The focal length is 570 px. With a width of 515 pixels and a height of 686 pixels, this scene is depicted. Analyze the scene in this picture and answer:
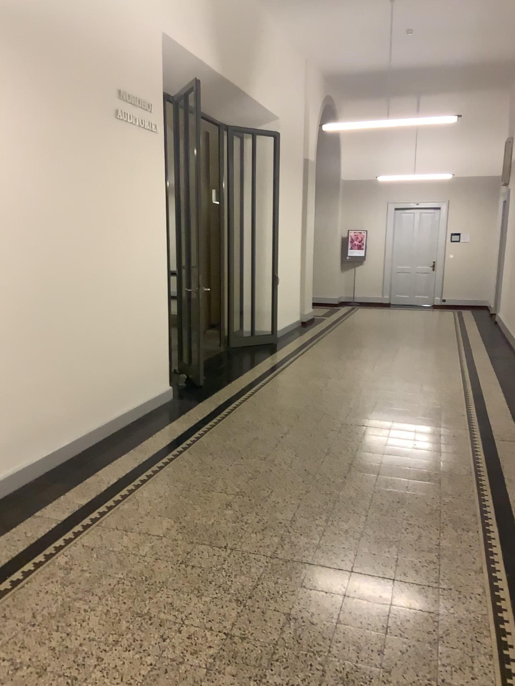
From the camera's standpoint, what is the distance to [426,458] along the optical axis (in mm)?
4125

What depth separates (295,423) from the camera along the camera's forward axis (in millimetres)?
4898

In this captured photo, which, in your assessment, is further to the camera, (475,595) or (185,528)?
(185,528)

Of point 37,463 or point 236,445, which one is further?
point 236,445

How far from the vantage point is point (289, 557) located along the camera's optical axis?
2.85 metres

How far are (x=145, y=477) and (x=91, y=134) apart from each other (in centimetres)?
245

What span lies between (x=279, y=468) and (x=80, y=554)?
1.53 meters

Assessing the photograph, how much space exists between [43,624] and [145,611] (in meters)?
0.41

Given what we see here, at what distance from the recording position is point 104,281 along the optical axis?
4.41 meters

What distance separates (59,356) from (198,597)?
6.79ft

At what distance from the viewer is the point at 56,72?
3729mm

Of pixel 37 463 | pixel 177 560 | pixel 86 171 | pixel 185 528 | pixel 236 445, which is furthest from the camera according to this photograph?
pixel 236 445

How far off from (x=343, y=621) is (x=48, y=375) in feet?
8.13

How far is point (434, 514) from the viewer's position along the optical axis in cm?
330

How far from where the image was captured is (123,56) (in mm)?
4410

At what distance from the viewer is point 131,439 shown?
14.7 ft

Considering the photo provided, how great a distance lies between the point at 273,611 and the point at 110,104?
365cm

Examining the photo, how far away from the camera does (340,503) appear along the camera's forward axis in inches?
135

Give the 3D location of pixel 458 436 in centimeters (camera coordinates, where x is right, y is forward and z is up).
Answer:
(160, 454, -80)

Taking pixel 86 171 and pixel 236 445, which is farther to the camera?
pixel 236 445

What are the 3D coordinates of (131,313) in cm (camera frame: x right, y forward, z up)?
(-105, 482, 18)

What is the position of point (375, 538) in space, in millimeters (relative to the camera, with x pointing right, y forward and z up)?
(630, 3029, -1076)

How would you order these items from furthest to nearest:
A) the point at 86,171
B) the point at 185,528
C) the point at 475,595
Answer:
the point at 86,171
the point at 185,528
the point at 475,595
